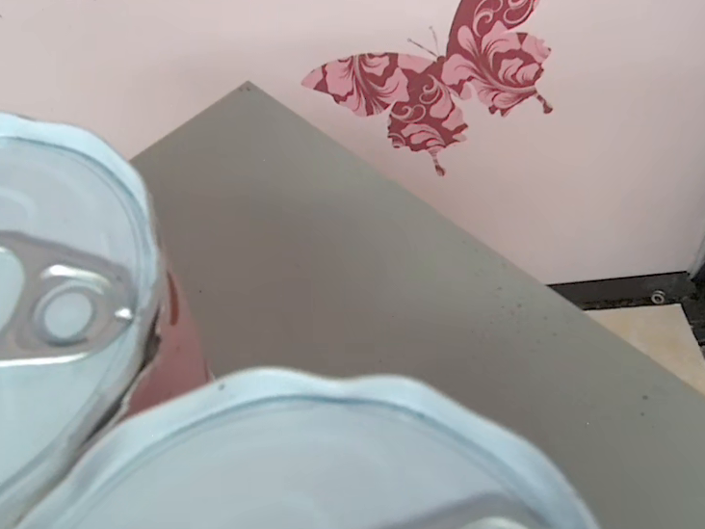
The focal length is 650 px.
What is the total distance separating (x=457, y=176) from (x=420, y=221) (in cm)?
37.3

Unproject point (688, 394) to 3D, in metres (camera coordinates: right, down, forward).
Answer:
(0.073, 0.027, 0.147)

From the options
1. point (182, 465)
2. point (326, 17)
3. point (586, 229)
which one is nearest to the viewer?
point (182, 465)

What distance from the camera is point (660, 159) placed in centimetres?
54.4

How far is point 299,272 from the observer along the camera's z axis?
6.60 inches

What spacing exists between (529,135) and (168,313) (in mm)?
464

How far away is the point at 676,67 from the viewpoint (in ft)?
1.590

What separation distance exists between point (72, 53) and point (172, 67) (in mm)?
65

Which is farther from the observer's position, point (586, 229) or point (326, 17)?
point (586, 229)

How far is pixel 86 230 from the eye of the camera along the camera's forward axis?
0.321 feet

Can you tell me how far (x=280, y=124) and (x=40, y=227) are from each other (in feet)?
0.367

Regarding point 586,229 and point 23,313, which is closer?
point 23,313

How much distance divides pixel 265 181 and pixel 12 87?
1.110ft

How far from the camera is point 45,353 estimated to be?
86 mm

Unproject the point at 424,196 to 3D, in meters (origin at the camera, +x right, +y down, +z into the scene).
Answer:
(0.057, -0.054, 0.549)

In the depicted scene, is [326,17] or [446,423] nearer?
[446,423]

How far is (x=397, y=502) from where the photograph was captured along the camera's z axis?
7.4 cm

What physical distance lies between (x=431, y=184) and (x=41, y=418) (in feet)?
1.571

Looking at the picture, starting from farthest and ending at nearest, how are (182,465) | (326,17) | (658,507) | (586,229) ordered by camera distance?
(586,229), (326,17), (658,507), (182,465)

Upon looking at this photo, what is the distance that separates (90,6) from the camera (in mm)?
401

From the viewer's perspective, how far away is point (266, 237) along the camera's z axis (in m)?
0.175

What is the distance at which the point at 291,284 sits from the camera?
0.165 metres

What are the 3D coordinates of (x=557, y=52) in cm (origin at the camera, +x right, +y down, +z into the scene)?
(14.1, -13.9, 46.5)
